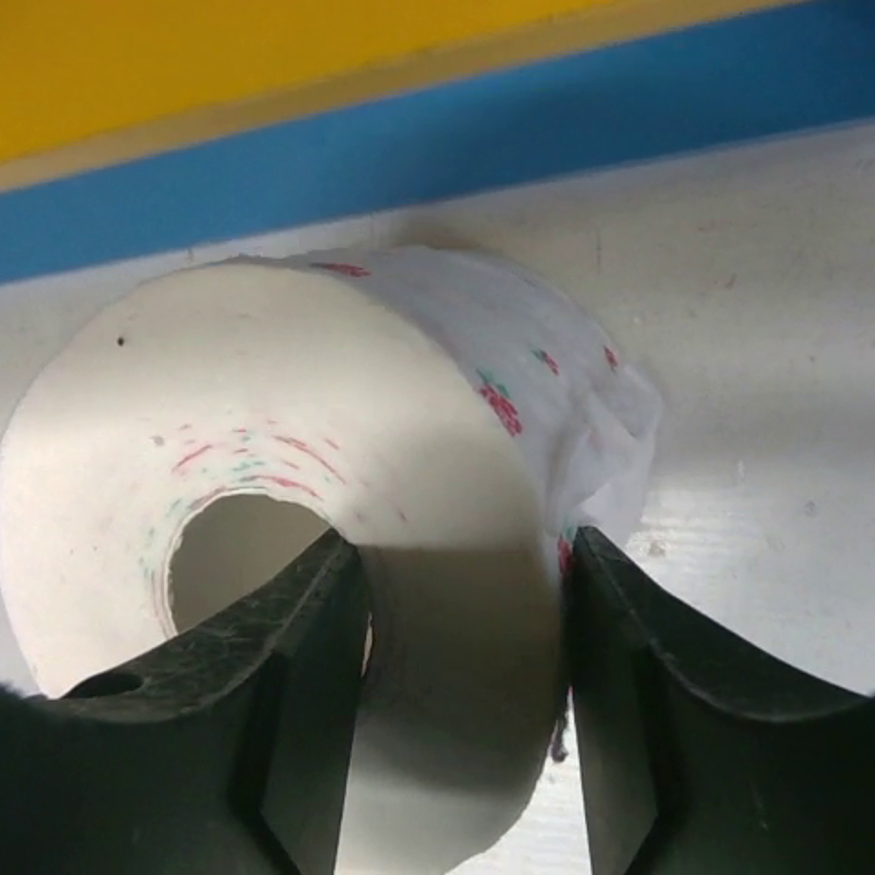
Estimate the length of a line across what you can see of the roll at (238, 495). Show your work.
Real size ≈ 9.8 cm
Edge pixels: (16, 410), (559, 619)
Size in the image = √((559 - 16)² + (619 - 410)²) = 582 px
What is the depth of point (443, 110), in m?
0.212
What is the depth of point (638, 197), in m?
0.209
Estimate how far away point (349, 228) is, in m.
0.236
